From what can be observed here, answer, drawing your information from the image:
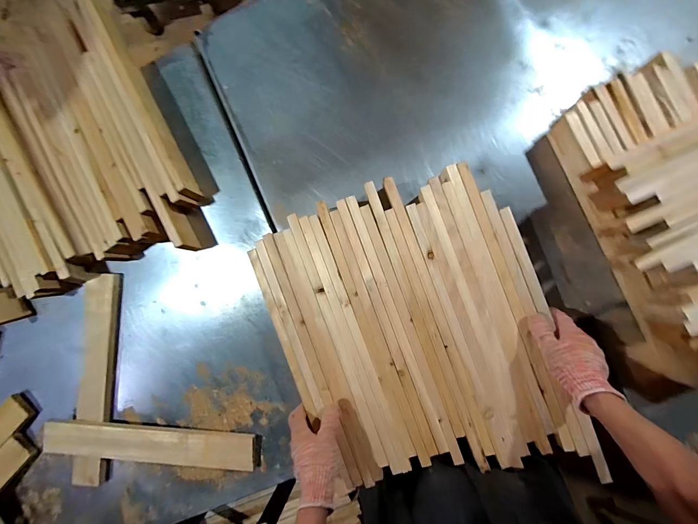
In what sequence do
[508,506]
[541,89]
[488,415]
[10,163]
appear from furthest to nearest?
[10,163] → [541,89] → [488,415] → [508,506]

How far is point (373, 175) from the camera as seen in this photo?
642mm

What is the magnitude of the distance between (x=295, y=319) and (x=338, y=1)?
68.8cm

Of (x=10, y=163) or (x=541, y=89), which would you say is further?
(x=10, y=163)

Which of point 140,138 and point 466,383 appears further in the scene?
point 140,138

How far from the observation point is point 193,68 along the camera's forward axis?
2.288ft

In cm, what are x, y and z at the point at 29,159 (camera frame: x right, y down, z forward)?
(-71.7, -22.9, 67.7)

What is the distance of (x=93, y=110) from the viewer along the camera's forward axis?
2.166 ft

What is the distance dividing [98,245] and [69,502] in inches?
24.31

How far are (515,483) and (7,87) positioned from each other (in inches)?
51.45

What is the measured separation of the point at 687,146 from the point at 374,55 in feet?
1.861

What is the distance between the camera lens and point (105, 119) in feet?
2.153

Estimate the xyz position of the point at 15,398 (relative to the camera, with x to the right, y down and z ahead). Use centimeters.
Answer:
(-79.7, 32.6, 72.0)

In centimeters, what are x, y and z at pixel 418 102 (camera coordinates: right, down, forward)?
(14.7, -34.0, 64.2)

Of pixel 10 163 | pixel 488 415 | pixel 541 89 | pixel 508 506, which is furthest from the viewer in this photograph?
pixel 10 163

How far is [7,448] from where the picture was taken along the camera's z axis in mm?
705

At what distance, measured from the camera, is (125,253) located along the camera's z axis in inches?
26.35

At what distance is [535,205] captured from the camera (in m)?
0.587

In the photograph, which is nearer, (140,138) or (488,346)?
(488,346)

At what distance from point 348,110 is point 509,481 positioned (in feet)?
2.472

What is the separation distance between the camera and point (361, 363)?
56.1cm

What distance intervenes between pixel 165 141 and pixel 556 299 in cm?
84.1

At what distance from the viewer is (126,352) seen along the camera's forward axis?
2.322 feet
